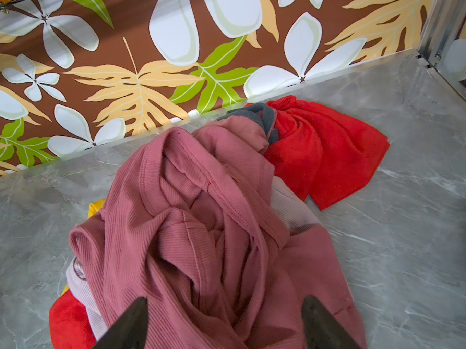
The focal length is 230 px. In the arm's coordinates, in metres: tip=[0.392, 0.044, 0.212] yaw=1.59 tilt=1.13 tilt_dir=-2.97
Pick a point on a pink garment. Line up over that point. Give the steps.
Pink garment: at (188, 241)
Going straight down, the gripper lands at: (262, 331)
Error right in the picture ≈ -0.040 m
Error up in the picture ≈ 0.050 m
Picture right, in the arm's axes = (cos(yaw), sin(yaw)) = (cos(1.59), sin(1.59)) = (-0.019, 1.000)
Picture up, in the arm's axes = (-sin(yaw), cos(yaw)) = (-1.000, -0.019)
Move = error right * picture right + error up * picture up = -0.040 * (-0.019, 1.000) + 0.050 * (-1.000, -0.019) = (-0.049, -0.041) m
Goal = tip + move = (0.392, 0.044) + (-0.049, -0.041) = (0.343, 0.003) m
Length of the move = sqrt((-0.049)^2 + (-0.041)^2) = 0.064 m
Lined up to begin with (within 0.02 m)? 0.064 >= 0.02, so no
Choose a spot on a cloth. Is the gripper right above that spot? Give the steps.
Cloth: at (325, 156)
Going straight down, the gripper lands at: (262, 331)
Error right in the picture ≈ 0.097 m
Error up in the picture ≈ 0.200 m
Picture right, in the arm's axes = (cos(yaw), sin(yaw)) = (cos(1.59), sin(1.59)) = (-0.019, 1.000)
Picture up, in the arm's axes = (-sin(yaw), cos(yaw)) = (-1.000, -0.019)
Move = error right * picture right + error up * picture up = 0.097 * (-0.019, 1.000) + 0.200 * (-1.000, -0.019) = (-0.202, 0.093) m
Goal = tip + move = (0.392, 0.044) + (-0.202, 0.093) = (0.190, 0.137) m
Length of the move = sqrt((-0.202)^2 + 0.093^2) = 0.222 m
Lined up (within 0.02 m)? 0.222 >= 0.02, so no
